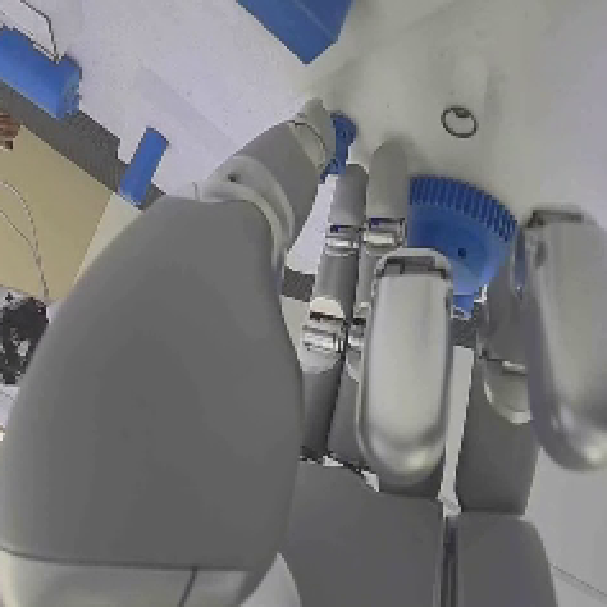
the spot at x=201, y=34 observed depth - 0.108 metres
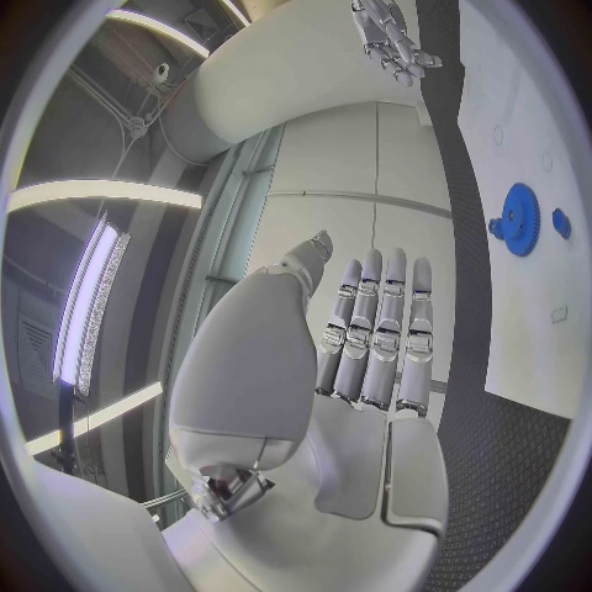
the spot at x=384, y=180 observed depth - 0.964 metres
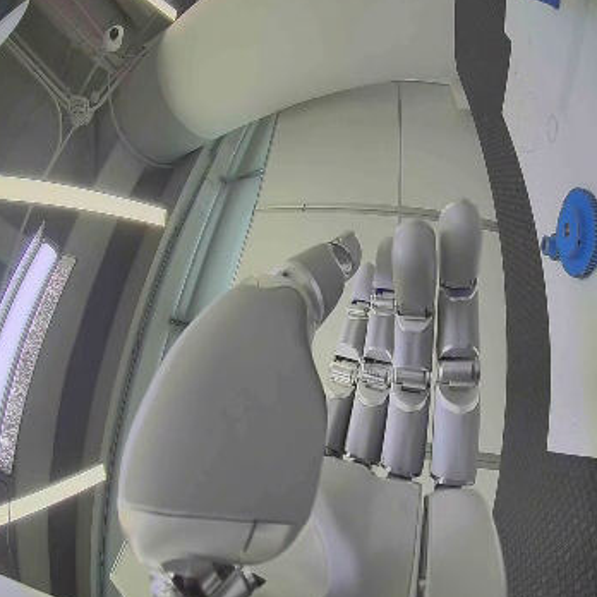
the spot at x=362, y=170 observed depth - 1.228 metres
